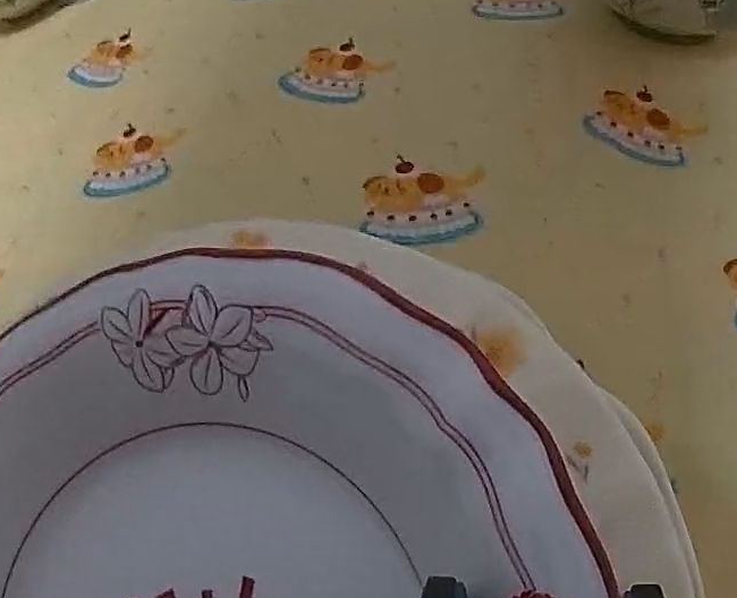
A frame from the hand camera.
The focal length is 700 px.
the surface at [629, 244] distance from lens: 20.0 cm
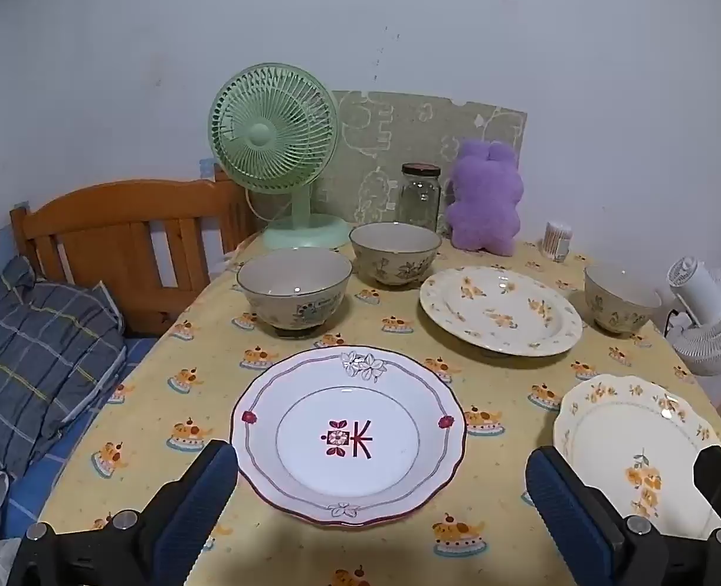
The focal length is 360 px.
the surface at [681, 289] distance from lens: 54.8 cm
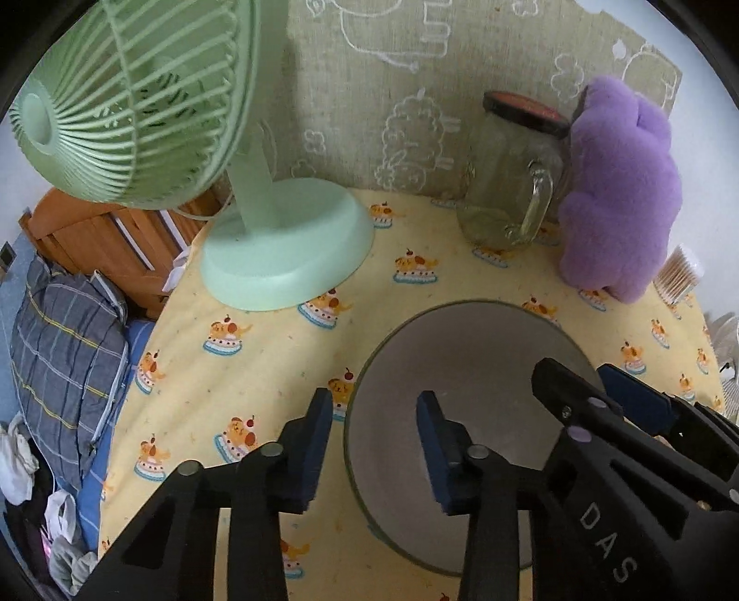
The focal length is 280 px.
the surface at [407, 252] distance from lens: 24.2 cm
